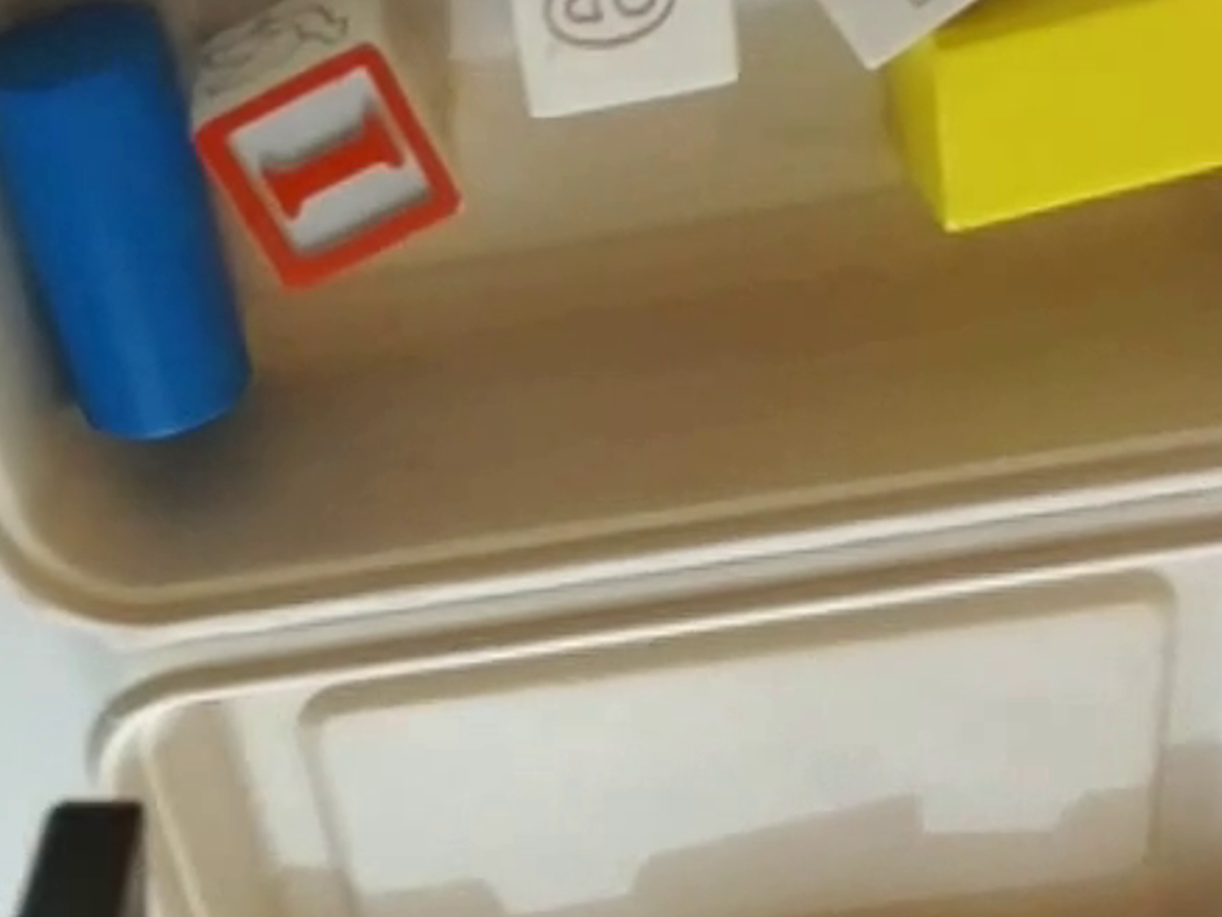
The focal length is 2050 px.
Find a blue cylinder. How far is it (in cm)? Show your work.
Position in the image: (74, 79)
Edge pixels: (53, 12), (166, 436)
Size in the image = √((166 - 53)² + (436 - 12)²) = 439 px
Real size ≈ 6.4 cm
Depth = focal length · real size / size in the image = 2050 · 6.4 / 439 = 29.9 cm
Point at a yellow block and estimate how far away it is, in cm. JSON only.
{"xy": [1142, 71], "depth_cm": 26.8}
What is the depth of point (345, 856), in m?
0.416
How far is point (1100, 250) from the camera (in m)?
0.325
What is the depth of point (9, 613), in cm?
38.2
